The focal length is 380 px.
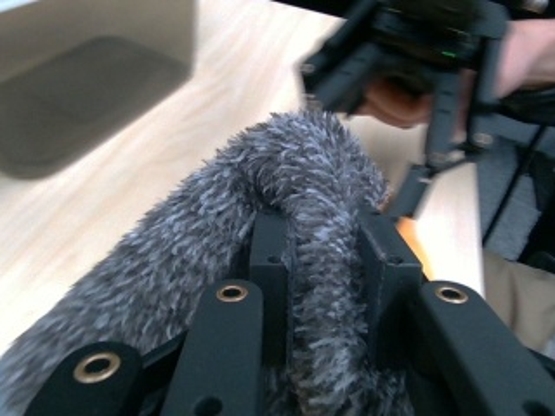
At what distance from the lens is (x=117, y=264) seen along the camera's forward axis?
93mm

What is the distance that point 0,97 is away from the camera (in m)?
0.218

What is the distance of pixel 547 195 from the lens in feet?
4.313

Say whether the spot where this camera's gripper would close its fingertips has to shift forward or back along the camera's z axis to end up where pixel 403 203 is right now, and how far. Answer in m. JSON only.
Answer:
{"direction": "forward", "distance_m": 0.055}

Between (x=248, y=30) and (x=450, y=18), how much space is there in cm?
30.7

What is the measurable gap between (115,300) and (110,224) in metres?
0.178

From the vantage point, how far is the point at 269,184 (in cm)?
10.3

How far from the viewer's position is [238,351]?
5.6 cm

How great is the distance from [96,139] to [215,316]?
0.896 ft

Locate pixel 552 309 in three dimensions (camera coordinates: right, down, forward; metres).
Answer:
(0.264, 0.098, 0.354)

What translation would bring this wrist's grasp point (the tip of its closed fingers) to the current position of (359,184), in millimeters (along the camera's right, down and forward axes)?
(13, -15, 1)

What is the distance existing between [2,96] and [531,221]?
1453 mm

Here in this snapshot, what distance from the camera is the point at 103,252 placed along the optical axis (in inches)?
9.38

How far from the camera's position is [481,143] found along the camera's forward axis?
17.4 centimetres

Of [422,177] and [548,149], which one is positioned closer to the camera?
[422,177]

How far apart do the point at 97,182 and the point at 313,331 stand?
0.786 feet

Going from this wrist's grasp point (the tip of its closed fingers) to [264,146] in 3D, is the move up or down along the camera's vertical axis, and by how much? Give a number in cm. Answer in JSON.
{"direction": "up", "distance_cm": 2.5}

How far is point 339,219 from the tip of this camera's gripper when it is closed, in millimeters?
20

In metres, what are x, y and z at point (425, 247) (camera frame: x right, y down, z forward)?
(0.106, 0.028, 0.267)

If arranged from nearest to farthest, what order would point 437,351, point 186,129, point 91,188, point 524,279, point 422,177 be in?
point 437,351
point 422,177
point 91,188
point 186,129
point 524,279

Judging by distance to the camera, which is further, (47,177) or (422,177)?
(47,177)

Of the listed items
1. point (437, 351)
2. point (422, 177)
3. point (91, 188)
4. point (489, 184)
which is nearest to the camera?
point (437, 351)

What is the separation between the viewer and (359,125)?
13.67 inches

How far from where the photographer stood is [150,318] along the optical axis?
3.55 inches

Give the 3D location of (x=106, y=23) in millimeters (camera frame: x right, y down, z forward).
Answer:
(-110, -120, 244)

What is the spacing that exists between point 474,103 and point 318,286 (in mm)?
147

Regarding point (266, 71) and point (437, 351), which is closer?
point (437, 351)
